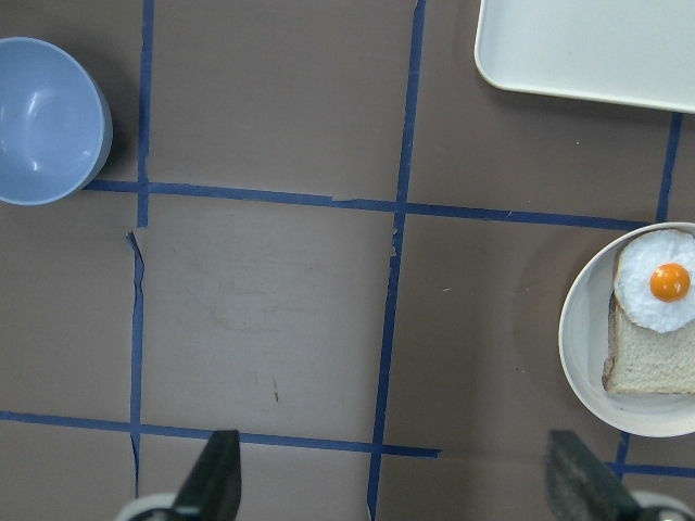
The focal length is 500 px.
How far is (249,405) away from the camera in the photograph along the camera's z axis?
49.1 centimetres

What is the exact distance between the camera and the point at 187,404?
0.492 metres

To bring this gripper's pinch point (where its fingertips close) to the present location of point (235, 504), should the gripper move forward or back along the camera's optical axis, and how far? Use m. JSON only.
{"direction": "back", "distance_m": 0.020}

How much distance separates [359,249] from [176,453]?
10.73 inches

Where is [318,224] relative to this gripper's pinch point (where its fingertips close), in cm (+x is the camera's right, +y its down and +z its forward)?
(-4.2, -9.3, 30.7)

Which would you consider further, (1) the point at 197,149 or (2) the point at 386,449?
(2) the point at 386,449

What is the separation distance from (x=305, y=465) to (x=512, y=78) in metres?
0.412

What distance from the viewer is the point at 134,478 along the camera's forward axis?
50.3cm

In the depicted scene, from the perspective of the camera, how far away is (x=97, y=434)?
19.58 inches

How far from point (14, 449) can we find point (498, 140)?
0.558 m

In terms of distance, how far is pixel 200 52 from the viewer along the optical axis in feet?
1.476

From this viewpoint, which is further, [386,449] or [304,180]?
[386,449]

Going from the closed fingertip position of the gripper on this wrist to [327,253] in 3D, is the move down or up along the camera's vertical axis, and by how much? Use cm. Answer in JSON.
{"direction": "up", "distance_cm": 6.6}

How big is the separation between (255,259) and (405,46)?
0.774 ft

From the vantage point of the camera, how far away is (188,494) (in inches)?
4.42

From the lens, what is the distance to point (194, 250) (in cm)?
47.3

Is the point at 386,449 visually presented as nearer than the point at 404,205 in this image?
No

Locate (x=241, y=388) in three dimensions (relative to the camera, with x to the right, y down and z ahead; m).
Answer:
(-0.106, 0.122, 0.489)

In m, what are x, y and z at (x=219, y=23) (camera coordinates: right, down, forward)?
(-0.116, -0.212, 0.446)

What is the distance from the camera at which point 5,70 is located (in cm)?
42.9

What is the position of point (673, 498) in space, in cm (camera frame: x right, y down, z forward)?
(32.1, 23.5, 49.7)

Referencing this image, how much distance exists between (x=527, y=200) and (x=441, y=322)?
0.454 ft

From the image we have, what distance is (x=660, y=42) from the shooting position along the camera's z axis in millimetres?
441

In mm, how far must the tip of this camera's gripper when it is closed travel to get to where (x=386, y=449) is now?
359

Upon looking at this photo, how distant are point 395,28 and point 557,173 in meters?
0.195
